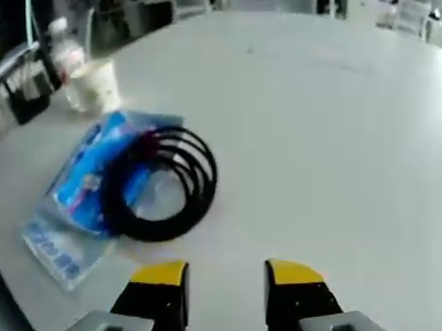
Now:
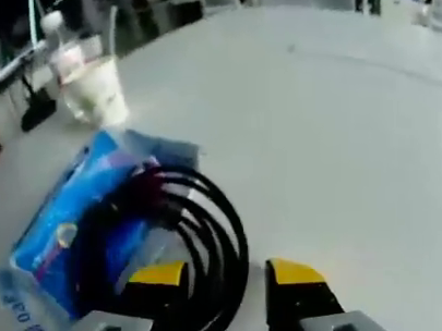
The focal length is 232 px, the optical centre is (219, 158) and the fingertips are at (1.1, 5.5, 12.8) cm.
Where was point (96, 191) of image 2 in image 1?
[113, 149]
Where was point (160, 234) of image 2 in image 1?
[160, 175]
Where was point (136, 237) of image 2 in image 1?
[143, 179]
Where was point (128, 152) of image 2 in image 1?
[132, 124]
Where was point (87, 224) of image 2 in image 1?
[108, 172]
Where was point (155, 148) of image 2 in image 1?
[152, 120]
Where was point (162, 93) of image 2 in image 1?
[149, 86]
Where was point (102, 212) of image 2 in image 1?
[118, 162]
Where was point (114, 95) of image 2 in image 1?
[111, 88]
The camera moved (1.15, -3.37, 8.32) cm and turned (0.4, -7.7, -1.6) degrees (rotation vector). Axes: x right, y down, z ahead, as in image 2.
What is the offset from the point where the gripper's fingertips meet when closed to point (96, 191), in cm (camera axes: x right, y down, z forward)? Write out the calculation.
In image 1: (113, 149)
Lens distortion: noticeable, but triangulation still works here
Corrected for the turn = (113, 149) rotated by (-0.4, 7.7, 1.6) degrees = (149, 149)
Parallax in x = 149 - 96 = 53 px
Pixels from centre = 149 - 219 = -70 px
Depth = (focal length * move right - pixels from centre * move ahead) / parallax = (232 * 1.15 - (-70) * 8.32) / 53 = (266.8 - (-582.4)) / 53 = 849.2 / 53 = 16.0 cm
Right of the camera ≈ -9.5 cm
Down from the camera ≈ 2.6 cm
Offset = (right, down, depth) - fingertips = (-9.5, 2.6, 16.0) - (1.1, 5.5, 12.8) = (-10.6, -2.9, 3.2) cm
Is that point where the fingertips would close? no
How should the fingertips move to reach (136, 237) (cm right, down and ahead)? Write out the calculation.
In image 1: (143, 179)
Lens distortion: too large to triangulate
Depth by eye ≈ 14.0 cm
Right of the camera ≈ -5.5 cm
Down from the camera ≈ 5.3 cm
Offset = (right, down, depth) - fingertips = (-5.5, 5.3, 14.0) - (1.1, 5.5, 12.8) = (-6.6, -0.2, 1.2) cm
Is that point where the fingertips would close? no
